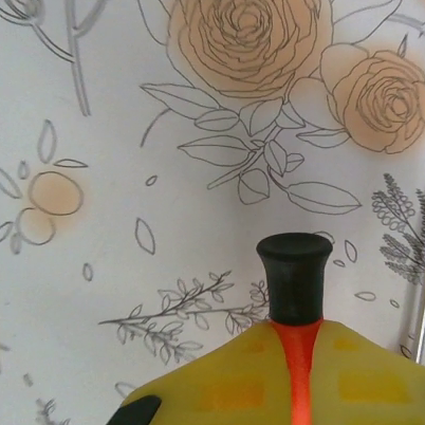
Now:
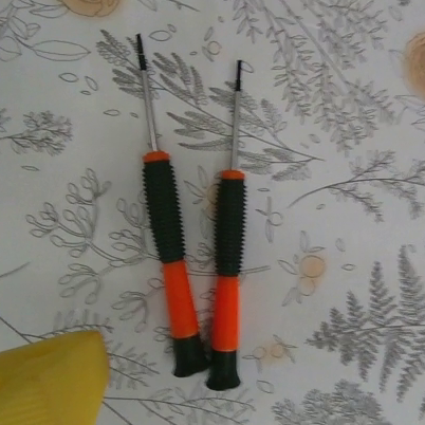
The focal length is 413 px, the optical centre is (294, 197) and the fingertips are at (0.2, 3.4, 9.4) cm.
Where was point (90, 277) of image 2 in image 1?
out of view
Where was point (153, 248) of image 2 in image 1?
out of view
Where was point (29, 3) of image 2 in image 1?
[298, 123]
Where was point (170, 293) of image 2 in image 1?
out of view
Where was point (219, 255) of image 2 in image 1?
out of view
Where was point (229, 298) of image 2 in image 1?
out of view
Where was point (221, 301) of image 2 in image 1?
out of view
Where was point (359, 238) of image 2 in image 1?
out of view
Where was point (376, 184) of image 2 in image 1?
out of view
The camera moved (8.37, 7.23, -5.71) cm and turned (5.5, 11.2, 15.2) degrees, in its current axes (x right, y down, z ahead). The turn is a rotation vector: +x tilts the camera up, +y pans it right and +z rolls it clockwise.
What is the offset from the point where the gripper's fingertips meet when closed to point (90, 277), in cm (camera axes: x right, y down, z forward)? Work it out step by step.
In image 1: out of view, so can't triangulate
Depth by eye ≈ 17.1 cm
Right of the camera = (x - centre x) * depth / focal length = (90 - 294) * 17.1 / 413 = -8.4 cm
Down from the camera = (y - centre y) * depth / focal length = (277 - 197) * 17.1 / 413 = 3.3 cm
From the fingertips = (right, down, depth) - fingertips = (-8.4, 3.3, 17.1) - (0.2, 3.4, 9.4) = (-8.6, -0.1, 7.7) cm
If I closed now, would that point be between the fingertips? no
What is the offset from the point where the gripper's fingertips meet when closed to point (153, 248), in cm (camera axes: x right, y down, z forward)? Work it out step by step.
In image 1: out of view, so can't triangulate
Depth by eye ≈ 18.0 cm
Right of the camera = (x - centre x) * depth / focal length = (153 - 294) * 18.0 / 413 = -6.1 cm
Down from the camera = (y - centre y) * depth / focal length = (248 - 197) * 18.0 / 413 = 2.2 cm
From the fingertips = (right, down, depth) - fingertips = (-6.1, 2.2, 18.0) - (0.2, 3.4, 9.4) = (-6.3, -1.2, 8.6) cm
If I closed now, would that point be between the fingertips? no
